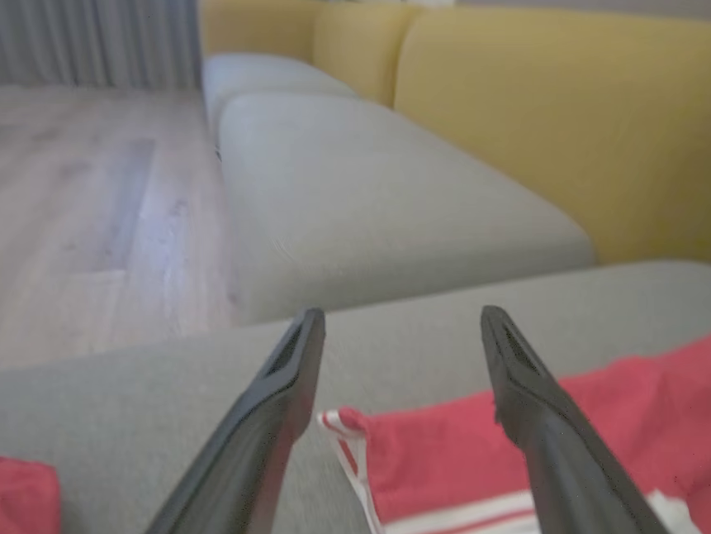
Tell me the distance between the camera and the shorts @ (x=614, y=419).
Somewhere near 9.1 inches.
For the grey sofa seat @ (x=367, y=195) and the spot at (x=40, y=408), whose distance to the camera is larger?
That would be the grey sofa seat @ (x=367, y=195).
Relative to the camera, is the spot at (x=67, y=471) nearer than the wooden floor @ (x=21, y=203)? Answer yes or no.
Yes.
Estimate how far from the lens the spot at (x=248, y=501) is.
Depth: 2.4 inches.
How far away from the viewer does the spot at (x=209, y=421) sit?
Depth: 10.0 inches.
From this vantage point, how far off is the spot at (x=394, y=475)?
It's about 7.4 inches away.
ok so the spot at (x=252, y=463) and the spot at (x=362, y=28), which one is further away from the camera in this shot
the spot at (x=362, y=28)
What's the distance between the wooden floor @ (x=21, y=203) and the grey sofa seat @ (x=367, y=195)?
approx 49.8 inches
